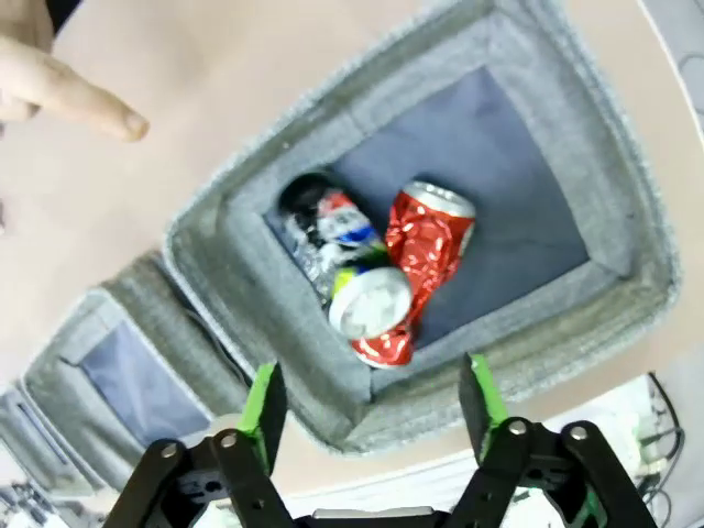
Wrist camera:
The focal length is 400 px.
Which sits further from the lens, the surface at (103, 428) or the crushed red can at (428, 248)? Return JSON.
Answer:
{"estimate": "surface at (103, 428)"}
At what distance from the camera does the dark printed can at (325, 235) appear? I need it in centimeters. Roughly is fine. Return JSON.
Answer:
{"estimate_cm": 26}
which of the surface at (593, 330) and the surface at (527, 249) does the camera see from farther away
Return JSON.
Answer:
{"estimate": "surface at (527, 249)"}
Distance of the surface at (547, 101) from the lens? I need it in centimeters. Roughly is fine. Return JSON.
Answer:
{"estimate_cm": 23}
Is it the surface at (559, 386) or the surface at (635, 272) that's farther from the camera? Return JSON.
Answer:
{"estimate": "surface at (559, 386)"}
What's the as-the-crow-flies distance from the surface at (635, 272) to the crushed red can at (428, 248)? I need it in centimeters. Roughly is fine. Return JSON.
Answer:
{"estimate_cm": 16}
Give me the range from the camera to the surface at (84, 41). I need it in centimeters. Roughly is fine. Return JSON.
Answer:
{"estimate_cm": 30}
